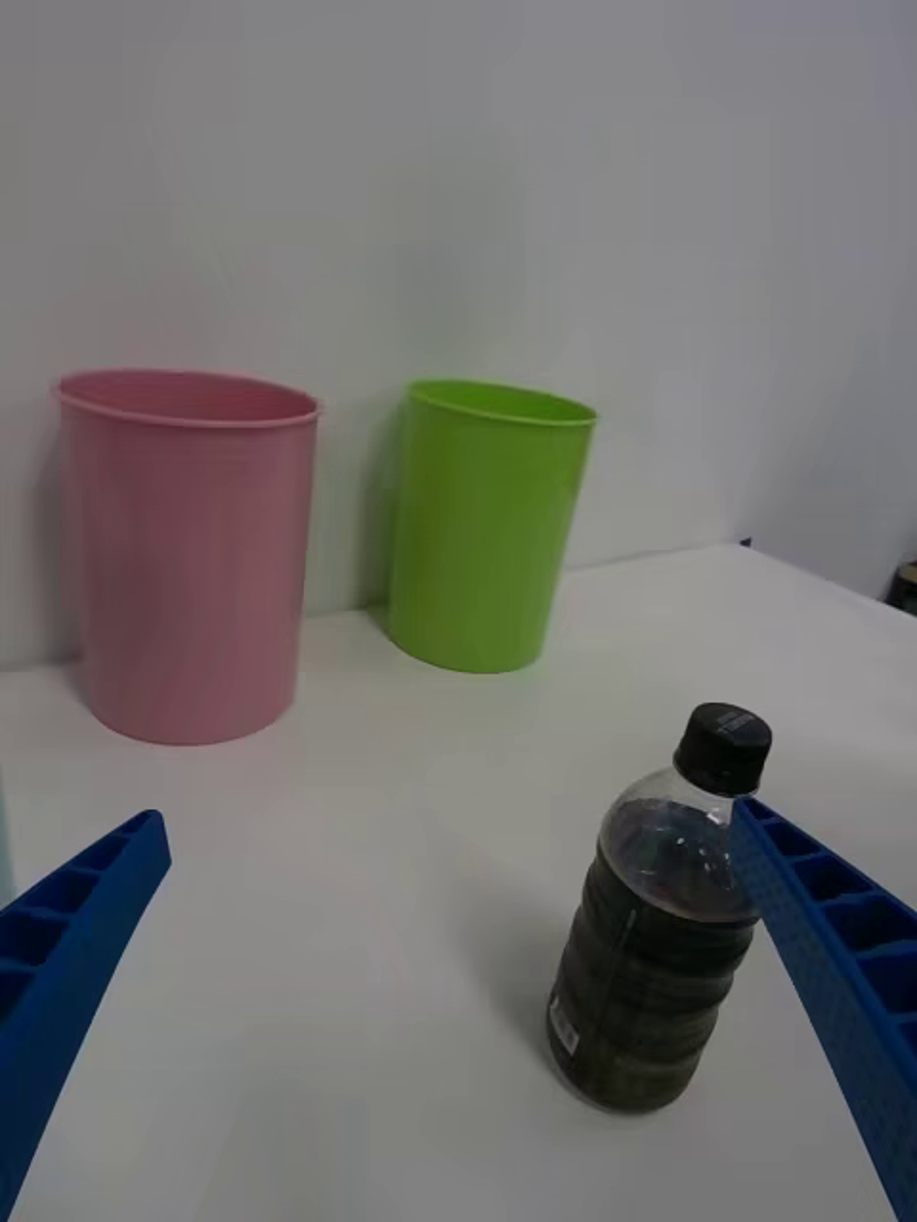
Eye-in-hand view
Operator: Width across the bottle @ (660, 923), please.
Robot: 6.6 centimeters
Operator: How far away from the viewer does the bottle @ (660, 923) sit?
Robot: 27.9 centimeters
